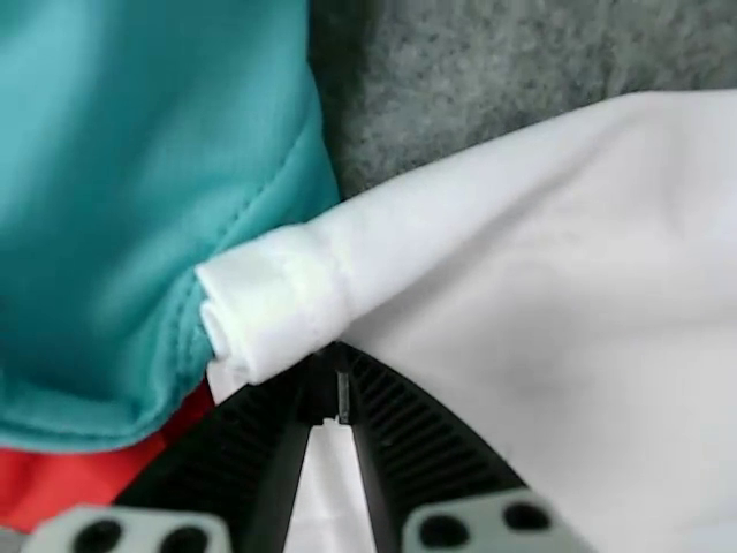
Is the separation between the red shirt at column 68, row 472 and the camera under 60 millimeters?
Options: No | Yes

No

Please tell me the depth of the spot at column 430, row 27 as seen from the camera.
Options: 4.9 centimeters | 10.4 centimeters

10.4 centimeters

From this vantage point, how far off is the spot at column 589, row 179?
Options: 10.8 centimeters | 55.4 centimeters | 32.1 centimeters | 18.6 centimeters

10.8 centimeters

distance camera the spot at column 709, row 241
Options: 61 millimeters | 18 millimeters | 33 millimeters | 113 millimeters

113 millimeters

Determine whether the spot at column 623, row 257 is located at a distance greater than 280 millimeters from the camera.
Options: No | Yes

No

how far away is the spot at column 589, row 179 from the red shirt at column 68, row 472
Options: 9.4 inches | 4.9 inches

4.9 inches

